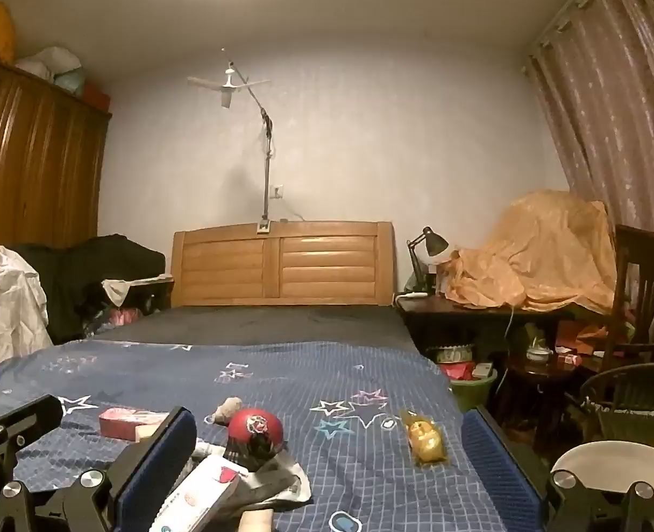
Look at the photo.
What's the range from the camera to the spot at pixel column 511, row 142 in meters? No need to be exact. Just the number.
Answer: 2.0
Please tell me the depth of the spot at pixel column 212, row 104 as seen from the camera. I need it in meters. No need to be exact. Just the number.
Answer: 2.2
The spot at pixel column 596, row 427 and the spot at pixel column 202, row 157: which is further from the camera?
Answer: spot at pixel column 202, row 157
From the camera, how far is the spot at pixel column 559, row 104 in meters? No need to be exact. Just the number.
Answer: 1.6
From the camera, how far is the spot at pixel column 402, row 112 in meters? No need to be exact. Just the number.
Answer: 2.1
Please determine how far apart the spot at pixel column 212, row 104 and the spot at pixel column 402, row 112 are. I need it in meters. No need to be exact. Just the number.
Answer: 1.4
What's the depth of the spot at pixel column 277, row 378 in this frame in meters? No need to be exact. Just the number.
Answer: 0.8
